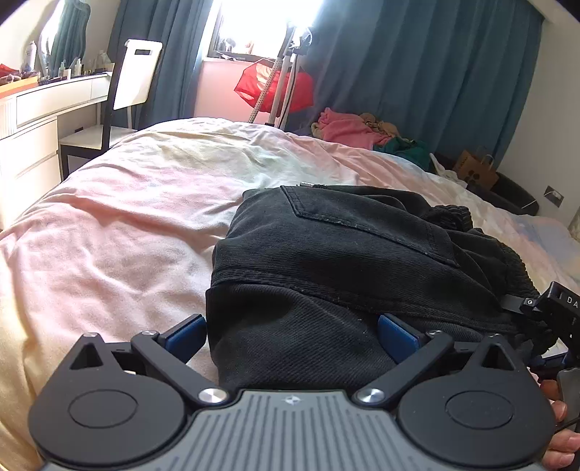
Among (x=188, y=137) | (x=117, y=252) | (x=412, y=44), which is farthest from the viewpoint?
(x=412, y=44)

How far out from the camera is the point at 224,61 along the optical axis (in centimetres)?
138.5

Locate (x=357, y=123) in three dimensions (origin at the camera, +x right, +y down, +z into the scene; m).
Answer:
(0.380, -0.759, 1.442)

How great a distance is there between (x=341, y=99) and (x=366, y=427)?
5.745ft

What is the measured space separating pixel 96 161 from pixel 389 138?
144.8 centimetres

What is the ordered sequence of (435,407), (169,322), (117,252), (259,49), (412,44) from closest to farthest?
(435,407), (169,322), (117,252), (412,44), (259,49)

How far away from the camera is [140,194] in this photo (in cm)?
34.5

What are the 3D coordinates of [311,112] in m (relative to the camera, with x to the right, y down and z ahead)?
(0.106, -0.836, 1.473)

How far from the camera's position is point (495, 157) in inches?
62.65

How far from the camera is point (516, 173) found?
1467 millimetres

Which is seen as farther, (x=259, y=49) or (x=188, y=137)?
(x=259, y=49)

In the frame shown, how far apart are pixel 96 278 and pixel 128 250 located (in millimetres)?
51

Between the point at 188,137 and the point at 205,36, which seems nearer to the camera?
the point at 188,137

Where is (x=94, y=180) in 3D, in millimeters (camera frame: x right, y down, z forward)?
(-325, -118, 343)

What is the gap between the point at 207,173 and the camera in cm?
44.3

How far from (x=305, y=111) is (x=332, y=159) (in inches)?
40.78

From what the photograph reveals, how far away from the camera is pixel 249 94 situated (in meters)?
1.158

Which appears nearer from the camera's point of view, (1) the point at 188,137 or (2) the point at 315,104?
(1) the point at 188,137

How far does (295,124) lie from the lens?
151.3 centimetres

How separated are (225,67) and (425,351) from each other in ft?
6.132

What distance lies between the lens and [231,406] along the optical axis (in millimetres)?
57

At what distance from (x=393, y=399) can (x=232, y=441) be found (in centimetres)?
4.2

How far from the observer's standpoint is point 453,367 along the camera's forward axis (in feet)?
0.268
